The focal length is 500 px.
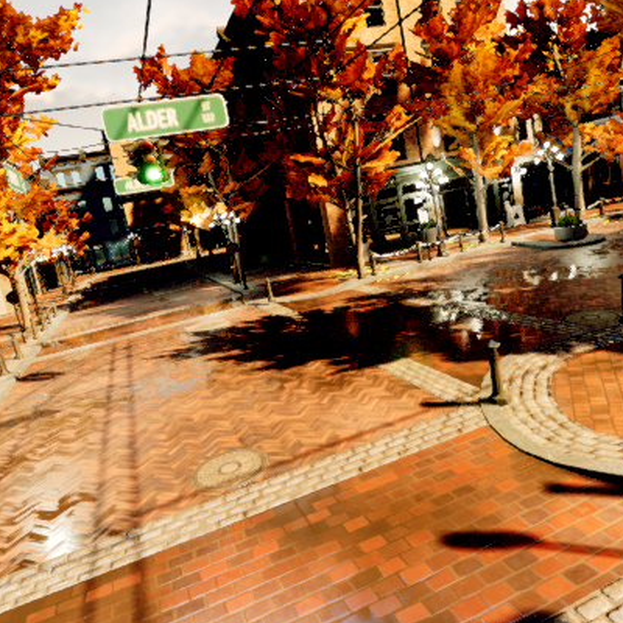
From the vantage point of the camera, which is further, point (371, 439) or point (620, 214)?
point (620, 214)

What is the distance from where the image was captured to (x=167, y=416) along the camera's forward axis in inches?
354

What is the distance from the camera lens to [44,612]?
473cm

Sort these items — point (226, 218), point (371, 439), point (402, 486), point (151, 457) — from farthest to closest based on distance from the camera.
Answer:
point (226, 218)
point (151, 457)
point (371, 439)
point (402, 486)

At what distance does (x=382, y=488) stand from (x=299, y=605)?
67.2 inches

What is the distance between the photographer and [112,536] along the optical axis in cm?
571

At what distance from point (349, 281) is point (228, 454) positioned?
12087 millimetres

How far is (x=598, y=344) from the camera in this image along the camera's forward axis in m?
8.35

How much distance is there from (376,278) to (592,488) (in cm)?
1359

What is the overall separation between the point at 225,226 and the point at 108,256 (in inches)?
1891

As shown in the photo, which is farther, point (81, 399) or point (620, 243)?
point (620, 243)

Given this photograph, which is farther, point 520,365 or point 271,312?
point 271,312

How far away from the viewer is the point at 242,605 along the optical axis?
173 inches

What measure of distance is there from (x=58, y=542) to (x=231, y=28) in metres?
29.0

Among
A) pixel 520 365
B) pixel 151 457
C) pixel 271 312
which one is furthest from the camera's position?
pixel 271 312

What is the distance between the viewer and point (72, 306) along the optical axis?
28.2 meters

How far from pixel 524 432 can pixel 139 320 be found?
54.1 feet

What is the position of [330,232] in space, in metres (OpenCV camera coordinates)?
(0.84, -3.58, 22.18)

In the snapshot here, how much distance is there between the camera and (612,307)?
10292 mm

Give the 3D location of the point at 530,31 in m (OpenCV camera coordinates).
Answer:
(9.70, -12.47, 21.69)

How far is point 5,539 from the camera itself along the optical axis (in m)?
6.07

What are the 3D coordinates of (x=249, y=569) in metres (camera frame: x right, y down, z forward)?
(-0.58, 2.39, 4.81)

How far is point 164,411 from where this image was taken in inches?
364
